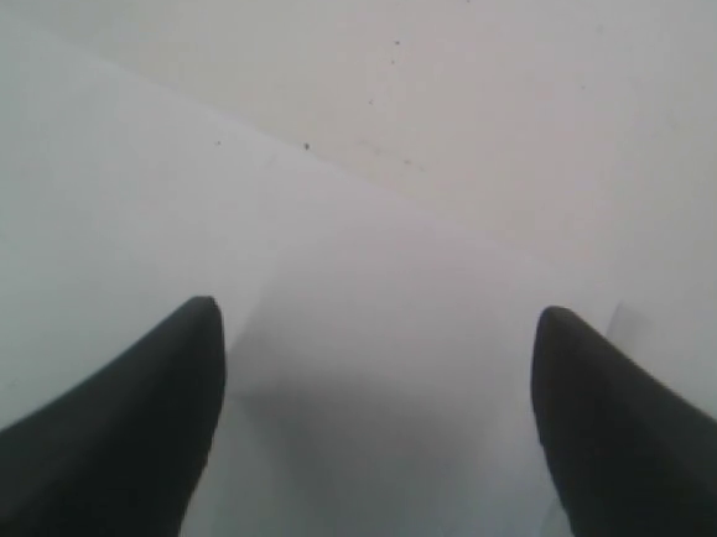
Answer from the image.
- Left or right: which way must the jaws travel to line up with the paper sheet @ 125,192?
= left
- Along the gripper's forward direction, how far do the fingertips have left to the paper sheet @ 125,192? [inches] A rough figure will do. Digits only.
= 2
